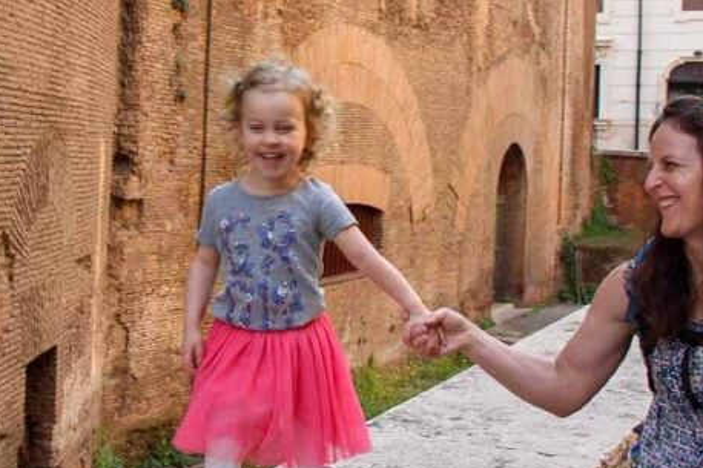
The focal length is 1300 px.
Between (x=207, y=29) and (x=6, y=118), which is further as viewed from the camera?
(x=207, y=29)

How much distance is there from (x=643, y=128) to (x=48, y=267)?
27.4 meters

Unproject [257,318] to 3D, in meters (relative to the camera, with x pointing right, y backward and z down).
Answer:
(-0.23, -3.21, 0.21)

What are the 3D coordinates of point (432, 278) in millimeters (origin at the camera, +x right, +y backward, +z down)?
(750, -12623, 414)

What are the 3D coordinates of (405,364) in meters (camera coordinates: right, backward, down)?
(0.47, -11.88, 1.15)

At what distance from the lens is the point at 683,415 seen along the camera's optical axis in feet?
8.44

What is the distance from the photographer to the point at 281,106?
3128mm

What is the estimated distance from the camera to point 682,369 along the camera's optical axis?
252 centimetres

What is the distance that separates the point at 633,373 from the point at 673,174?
3210 mm

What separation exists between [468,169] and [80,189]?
732cm

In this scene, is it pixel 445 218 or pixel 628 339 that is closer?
pixel 628 339

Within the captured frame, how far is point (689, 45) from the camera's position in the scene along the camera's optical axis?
31.4 metres

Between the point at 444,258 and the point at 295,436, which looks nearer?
the point at 295,436

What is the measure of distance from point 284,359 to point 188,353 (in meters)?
0.26

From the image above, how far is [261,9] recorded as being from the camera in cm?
890

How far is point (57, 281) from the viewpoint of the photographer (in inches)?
249

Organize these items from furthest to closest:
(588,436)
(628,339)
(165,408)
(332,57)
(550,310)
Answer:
(550,310), (332,57), (165,408), (588,436), (628,339)

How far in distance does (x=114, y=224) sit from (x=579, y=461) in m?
4.01

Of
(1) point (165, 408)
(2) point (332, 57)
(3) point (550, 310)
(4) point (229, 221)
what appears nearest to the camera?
(4) point (229, 221)

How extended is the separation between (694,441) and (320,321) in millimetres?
1025

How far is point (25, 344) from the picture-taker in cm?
590

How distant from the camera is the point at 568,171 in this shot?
17762 mm

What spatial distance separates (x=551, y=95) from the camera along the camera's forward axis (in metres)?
16.8
